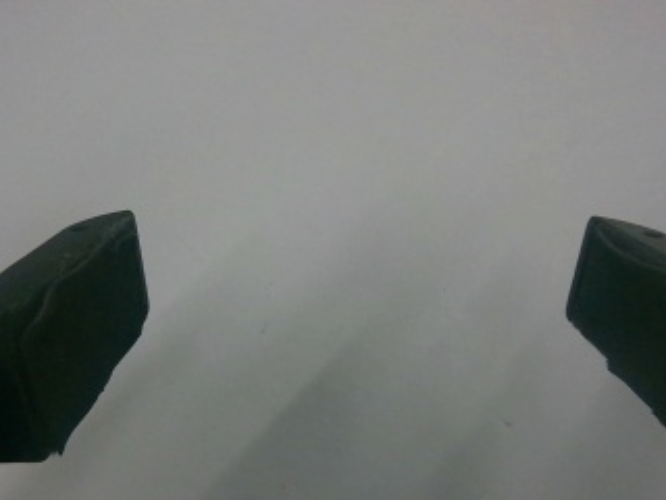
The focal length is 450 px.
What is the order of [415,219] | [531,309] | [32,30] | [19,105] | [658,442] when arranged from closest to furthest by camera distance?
[658,442] < [531,309] < [415,219] < [19,105] < [32,30]

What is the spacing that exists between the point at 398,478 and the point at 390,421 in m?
0.014

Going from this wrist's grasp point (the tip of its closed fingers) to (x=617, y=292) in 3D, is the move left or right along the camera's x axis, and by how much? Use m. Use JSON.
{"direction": "right", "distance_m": 0.042}

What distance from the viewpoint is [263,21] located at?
0.796 feet

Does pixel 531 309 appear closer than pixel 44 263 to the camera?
No

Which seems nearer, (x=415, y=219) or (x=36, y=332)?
(x=36, y=332)

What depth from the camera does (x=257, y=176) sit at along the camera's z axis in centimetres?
17.9

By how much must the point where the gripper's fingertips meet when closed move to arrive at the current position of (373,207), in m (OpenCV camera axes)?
(0.007, -0.018, 0.053)

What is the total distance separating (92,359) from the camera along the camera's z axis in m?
0.072

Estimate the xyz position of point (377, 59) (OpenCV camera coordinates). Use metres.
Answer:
(0.021, -0.090, 0.213)

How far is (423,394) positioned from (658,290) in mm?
70

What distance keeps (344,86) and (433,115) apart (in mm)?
44

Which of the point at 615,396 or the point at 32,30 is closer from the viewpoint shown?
the point at 615,396

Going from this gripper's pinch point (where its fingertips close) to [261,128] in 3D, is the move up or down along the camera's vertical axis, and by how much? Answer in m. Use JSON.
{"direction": "up", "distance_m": 0.055}

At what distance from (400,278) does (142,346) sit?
0.086 meters

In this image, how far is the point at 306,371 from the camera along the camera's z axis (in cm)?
13.3

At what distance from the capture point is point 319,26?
23.5 centimetres

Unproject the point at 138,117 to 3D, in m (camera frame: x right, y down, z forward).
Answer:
(-0.091, -0.062, 0.208)

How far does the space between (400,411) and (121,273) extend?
0.270ft

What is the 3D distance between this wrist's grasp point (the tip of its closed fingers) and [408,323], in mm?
37

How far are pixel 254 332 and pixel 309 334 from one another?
0.017 metres

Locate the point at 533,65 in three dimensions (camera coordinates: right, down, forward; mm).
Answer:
(88, -81, 200)

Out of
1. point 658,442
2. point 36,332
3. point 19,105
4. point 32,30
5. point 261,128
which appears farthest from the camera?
point 32,30

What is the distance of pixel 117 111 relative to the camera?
0.697 feet

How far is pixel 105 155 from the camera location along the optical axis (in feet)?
0.641

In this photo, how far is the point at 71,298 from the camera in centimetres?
6.8

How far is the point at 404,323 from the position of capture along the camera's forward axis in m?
0.139
